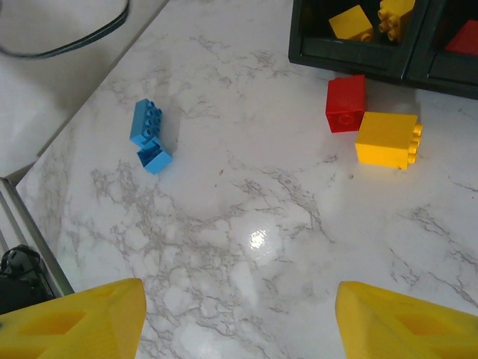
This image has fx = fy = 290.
[request] Holding the loose red brick located at column 346, row 102 in place, does the gripper have to shift left to align with it horizontally? Answer in JSON.
[reply] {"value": false}
[request] Tell me which way the loose yellow brick located at column 387, row 139 should move sideways to be centred in the frame. Answer in JSON.
[reply] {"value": "left"}
